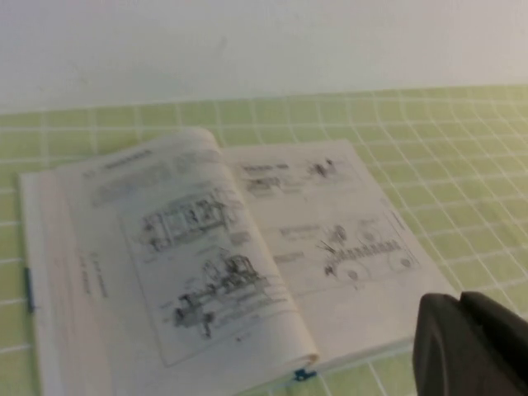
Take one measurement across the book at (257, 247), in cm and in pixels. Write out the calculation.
Physical span ~ 40.1 cm
Edges: (32, 310), (396, 210)
Apparent span = sqrt((396 - 32)**2 + (310 - 210)**2) = 377 px
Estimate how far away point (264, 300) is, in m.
0.404
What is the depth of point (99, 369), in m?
0.374
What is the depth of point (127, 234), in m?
0.448
